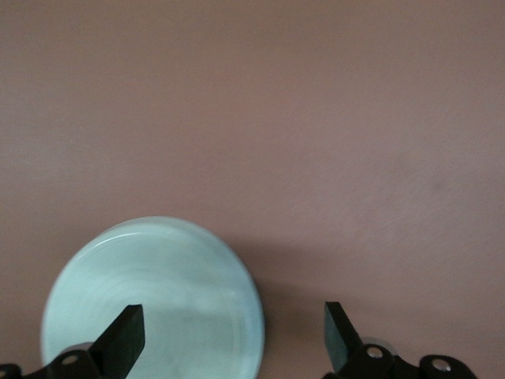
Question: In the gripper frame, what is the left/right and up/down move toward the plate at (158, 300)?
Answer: left by 62 millimeters, down by 24 millimeters

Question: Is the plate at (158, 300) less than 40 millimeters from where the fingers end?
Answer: no

